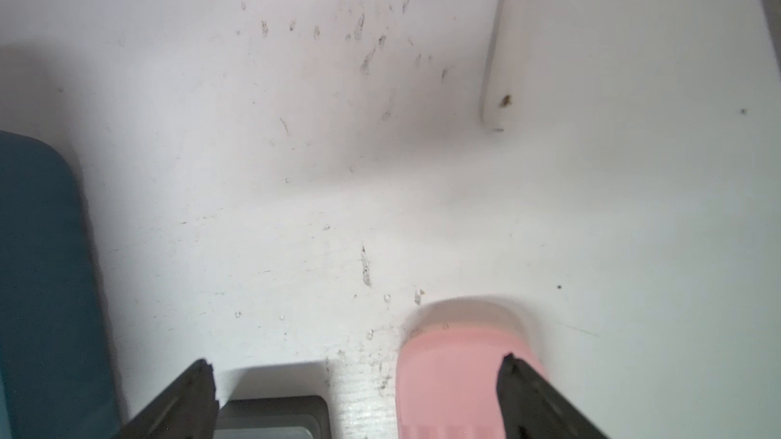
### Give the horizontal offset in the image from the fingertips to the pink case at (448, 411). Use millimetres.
45 mm right, more or less.

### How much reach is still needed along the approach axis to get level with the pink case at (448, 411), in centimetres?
3.5 cm.

